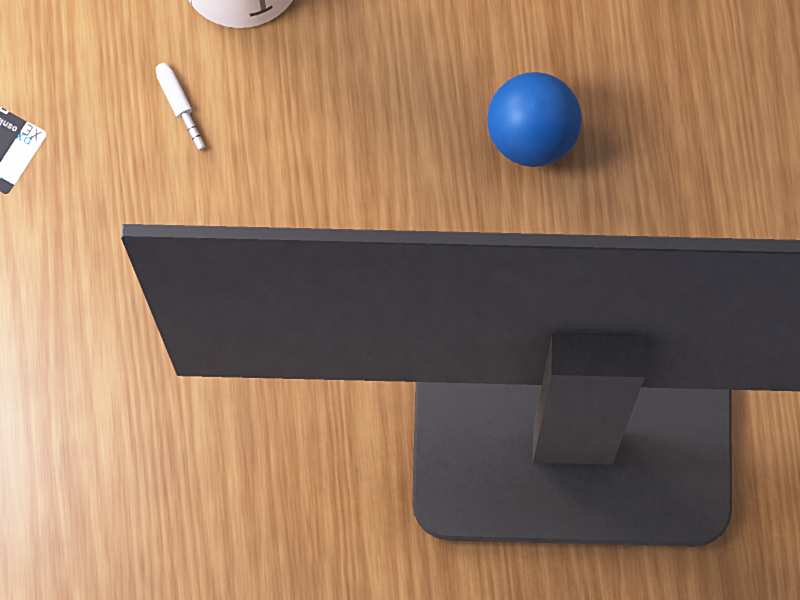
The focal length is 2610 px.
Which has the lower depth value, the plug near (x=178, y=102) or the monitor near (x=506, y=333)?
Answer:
The monitor
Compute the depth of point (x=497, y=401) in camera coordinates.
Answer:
About 181cm
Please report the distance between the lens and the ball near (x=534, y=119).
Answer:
About 181cm
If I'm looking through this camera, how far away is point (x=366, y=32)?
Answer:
About 189cm
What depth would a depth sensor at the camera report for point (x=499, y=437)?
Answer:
About 181cm
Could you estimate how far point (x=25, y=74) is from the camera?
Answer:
About 189cm
